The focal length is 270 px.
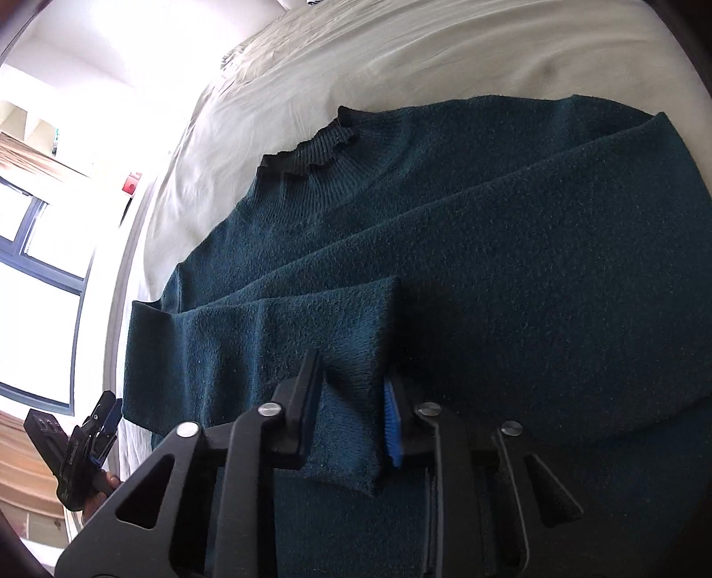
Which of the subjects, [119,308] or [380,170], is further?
[119,308]

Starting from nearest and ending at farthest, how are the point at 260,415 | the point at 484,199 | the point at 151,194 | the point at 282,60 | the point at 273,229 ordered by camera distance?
1. the point at 260,415
2. the point at 484,199
3. the point at 273,229
4. the point at 282,60
5. the point at 151,194

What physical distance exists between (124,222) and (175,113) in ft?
2.857

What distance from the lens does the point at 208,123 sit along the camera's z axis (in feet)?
1.583

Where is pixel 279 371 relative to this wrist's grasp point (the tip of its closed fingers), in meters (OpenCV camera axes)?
(-0.038, 0.008, 0.009)

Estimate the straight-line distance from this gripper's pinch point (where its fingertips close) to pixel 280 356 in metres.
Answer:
0.039

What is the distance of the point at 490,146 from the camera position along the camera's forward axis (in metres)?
0.123

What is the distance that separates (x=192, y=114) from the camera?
28.23 inches

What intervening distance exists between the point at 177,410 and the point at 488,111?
320 millimetres

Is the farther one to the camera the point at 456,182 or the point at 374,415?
the point at 456,182

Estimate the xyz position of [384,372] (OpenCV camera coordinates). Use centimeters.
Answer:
(1.3, 3.3, 10.3)

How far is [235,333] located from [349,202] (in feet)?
0.364

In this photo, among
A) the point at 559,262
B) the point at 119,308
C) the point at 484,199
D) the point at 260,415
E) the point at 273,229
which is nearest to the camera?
the point at 260,415

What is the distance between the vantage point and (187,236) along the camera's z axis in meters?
0.299

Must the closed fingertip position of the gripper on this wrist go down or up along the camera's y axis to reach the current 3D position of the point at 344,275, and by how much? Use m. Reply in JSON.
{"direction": "up", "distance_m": 0.043}

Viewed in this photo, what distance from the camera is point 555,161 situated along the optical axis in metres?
0.099

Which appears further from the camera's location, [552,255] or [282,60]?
[282,60]

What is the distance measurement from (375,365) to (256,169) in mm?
228

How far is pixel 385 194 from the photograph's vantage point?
151 millimetres

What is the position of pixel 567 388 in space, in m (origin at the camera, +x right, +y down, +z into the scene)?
(0.083, 0.038, 0.076)

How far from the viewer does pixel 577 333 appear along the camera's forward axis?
0.263ft

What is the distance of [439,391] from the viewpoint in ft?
0.346

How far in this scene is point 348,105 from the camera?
20.2cm

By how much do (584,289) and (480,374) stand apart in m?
0.057

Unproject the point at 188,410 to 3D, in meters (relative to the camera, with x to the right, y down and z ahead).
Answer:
(-0.132, 0.101, 0.183)

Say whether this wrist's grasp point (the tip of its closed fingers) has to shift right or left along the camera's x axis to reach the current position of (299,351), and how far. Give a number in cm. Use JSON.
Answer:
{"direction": "left", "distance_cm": 2.6}

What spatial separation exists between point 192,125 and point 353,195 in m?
0.820
